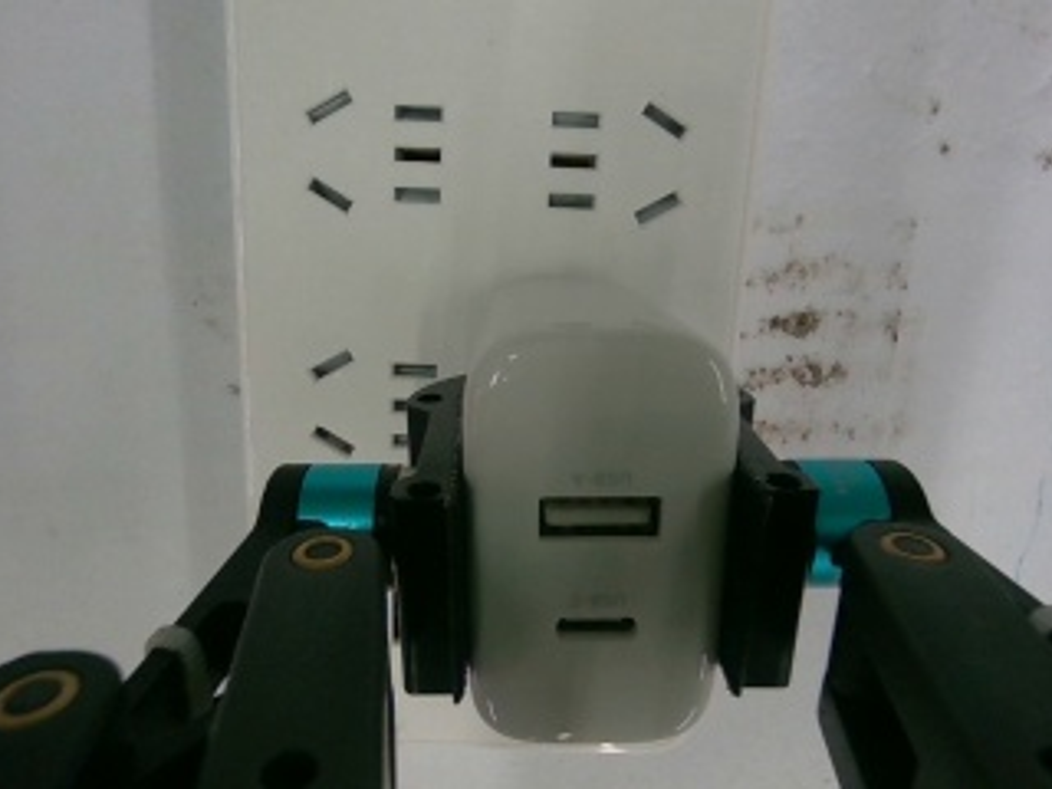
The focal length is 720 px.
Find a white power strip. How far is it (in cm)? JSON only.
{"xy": [488, 139], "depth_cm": 11.5}
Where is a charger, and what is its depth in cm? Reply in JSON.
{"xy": [599, 419], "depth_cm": 8.0}
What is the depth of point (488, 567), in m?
0.08
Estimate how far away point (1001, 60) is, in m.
0.14
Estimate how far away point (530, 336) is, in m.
0.08
